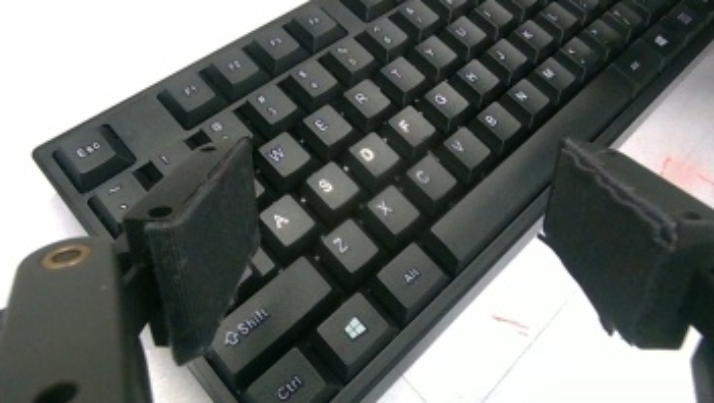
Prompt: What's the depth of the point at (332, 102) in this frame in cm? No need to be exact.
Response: 17

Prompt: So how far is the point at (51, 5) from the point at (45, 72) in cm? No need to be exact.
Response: 4

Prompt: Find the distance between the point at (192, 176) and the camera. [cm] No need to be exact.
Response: 9

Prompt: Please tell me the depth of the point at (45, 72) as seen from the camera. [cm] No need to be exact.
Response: 18

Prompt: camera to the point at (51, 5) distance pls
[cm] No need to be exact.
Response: 20

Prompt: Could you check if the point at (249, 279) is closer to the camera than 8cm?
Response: No.

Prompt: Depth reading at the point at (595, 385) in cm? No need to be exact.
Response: 14

